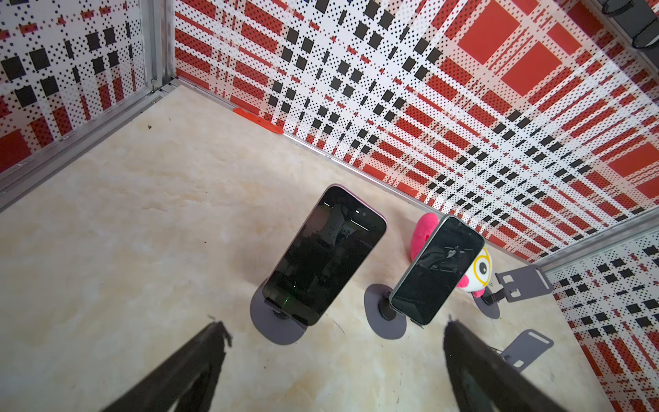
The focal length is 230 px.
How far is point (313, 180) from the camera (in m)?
0.49
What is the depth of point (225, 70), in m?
0.49
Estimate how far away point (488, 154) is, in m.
0.57
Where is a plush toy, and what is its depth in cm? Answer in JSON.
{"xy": [474, 281], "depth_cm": 46.0}
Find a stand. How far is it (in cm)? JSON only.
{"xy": [388, 322], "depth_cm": 37.9}
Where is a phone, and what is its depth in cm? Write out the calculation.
Location: (342, 230)
Edges: (284, 312), (362, 201)
Apparent size = √((362 - 284)² + (312 - 201)²) = 136 px
True size ≈ 14.6 cm
Depth = focal length · true size / apparent size = 230 · 14.6 / 136 = 24.7 cm
